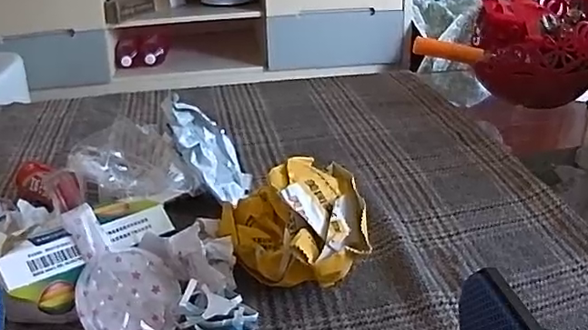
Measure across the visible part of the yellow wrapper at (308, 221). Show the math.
Actual size ≈ 9.3 cm
Endpoints: (248, 269), (355, 185)
Apparent size = √((355 - 248)² + (269 - 185)²) = 136 px
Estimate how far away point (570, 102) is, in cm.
62.5
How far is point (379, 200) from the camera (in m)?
0.478
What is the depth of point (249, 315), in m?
0.334
